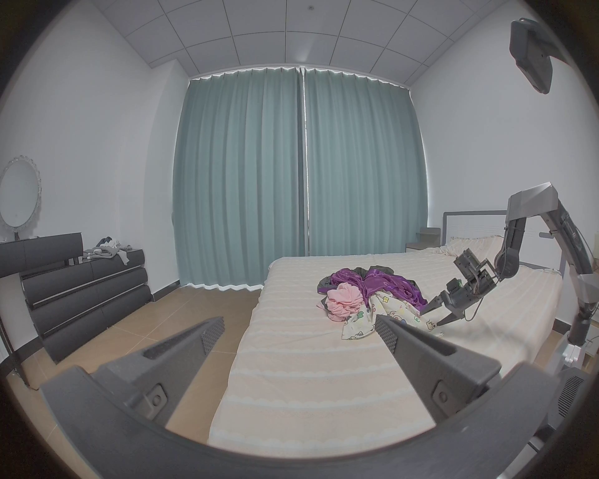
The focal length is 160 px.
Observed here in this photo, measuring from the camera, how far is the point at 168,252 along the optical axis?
1561 mm

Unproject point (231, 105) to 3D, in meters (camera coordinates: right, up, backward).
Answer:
(-0.807, 1.629, -1.523)

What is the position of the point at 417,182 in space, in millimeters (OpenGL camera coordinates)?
(1611, 768, -1802)

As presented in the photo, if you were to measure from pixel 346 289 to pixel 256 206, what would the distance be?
141.7 cm

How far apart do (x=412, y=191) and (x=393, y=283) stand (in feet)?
6.164

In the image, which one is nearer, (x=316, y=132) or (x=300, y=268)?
(x=300, y=268)

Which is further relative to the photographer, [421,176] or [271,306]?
[421,176]

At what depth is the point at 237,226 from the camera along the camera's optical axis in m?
1.716

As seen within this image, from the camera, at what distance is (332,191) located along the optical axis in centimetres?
171.9

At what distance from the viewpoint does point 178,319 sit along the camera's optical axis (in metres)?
1.075

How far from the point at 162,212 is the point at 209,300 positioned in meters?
1.104

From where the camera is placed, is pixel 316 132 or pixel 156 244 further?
pixel 316 132

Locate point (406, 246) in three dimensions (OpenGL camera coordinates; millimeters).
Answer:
(1452, -95, -1906)

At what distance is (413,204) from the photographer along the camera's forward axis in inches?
72.23

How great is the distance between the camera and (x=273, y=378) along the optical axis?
0.892 ft

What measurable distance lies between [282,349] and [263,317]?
17.7 cm

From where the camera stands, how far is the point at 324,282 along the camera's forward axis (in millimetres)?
708

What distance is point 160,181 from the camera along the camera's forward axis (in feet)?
4.536

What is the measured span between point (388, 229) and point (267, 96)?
2199 millimetres

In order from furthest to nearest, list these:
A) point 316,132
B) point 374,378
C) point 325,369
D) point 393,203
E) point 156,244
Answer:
point 393,203 > point 316,132 > point 156,244 > point 325,369 > point 374,378

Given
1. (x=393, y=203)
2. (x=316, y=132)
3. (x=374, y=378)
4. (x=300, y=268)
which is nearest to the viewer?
(x=374, y=378)

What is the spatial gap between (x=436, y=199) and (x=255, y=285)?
8.277 feet

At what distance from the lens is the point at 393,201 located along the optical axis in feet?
5.870
